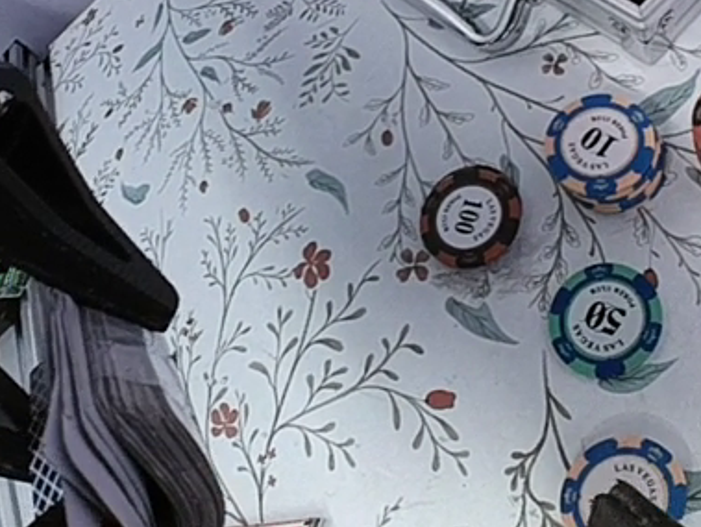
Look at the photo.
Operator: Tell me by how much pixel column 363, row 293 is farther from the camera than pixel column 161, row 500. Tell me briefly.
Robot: Around 15.7 centimeters deeper.
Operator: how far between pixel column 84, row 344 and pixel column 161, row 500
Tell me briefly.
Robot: That's roughly 3.2 centimeters.
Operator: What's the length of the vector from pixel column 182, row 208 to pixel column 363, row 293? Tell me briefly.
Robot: ~12.2 centimeters
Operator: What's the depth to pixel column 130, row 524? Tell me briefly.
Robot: Its depth is about 8.6 centimeters.
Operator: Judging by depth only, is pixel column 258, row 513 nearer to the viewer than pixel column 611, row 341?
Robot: No
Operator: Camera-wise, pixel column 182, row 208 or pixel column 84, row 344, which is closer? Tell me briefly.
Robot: Pixel column 84, row 344 is closer to the camera.
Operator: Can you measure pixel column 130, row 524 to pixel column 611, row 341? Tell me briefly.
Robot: approx 16.2 centimeters
